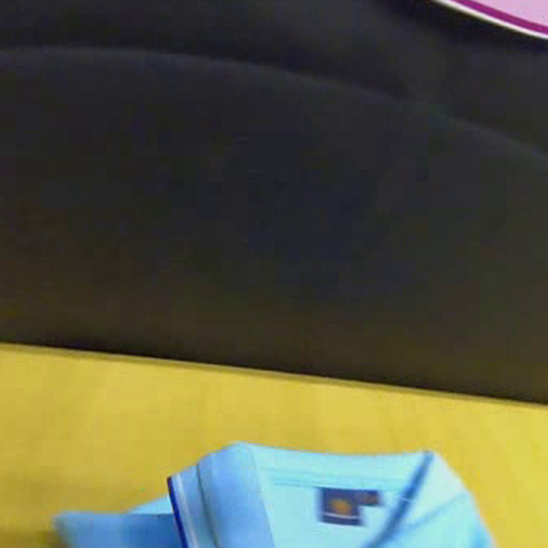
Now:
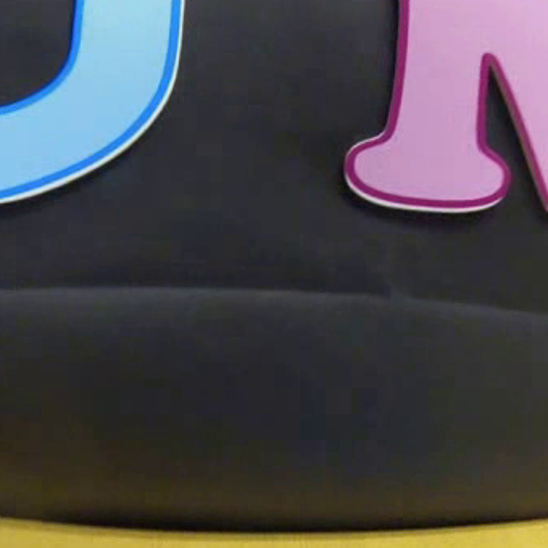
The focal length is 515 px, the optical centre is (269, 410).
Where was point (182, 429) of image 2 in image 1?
[120, 226]
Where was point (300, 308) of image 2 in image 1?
[294, 90]
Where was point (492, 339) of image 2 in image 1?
[515, 178]
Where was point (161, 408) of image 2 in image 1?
[99, 197]
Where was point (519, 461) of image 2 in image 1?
[509, 331]
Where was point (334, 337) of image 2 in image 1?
[329, 133]
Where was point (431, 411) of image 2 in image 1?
[425, 247]
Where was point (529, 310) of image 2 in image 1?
out of view
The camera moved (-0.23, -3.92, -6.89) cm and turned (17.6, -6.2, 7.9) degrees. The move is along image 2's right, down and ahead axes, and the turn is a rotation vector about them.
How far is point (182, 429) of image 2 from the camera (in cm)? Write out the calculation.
Match in image 1: (120, 226)
Lens distortion: too large to triangulate
Depth ≈ 39.3 cm
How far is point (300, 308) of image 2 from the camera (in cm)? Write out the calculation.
Match in image 1: (294, 90)
Lens distortion: too large to triangulate
Depth ≈ 33.7 cm
